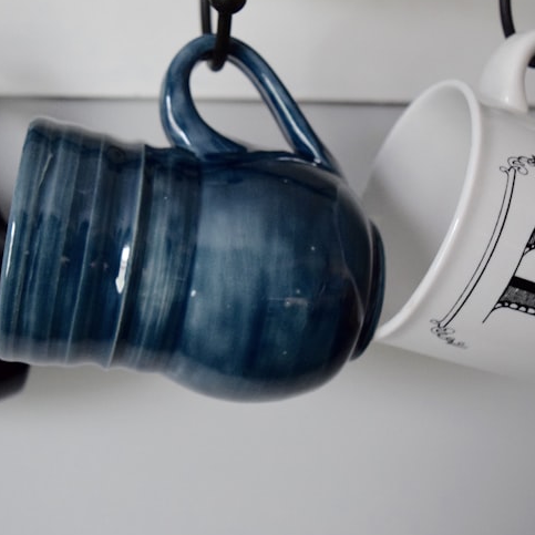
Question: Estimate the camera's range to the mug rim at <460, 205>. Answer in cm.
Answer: It's 25.6 cm away.

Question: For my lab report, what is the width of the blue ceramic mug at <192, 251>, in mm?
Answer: roughly 102 mm

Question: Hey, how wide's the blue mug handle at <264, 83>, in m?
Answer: 0.037 m or so.

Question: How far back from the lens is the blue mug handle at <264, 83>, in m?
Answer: The camera is 0.281 m from the blue mug handle at <264, 83>.

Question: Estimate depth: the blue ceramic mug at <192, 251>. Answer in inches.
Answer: Approximately 9.5 in.

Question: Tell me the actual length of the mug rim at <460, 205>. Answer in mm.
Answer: I'd put the mug rim at <460, 205> at 86 mm.

